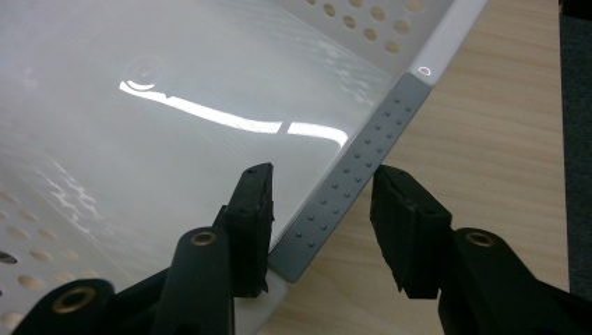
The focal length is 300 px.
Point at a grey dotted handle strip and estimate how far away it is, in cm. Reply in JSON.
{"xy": [363, 170], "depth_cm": 9.5}
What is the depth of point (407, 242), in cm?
7.6
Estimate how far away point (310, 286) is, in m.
0.16
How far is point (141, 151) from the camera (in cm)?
18.9
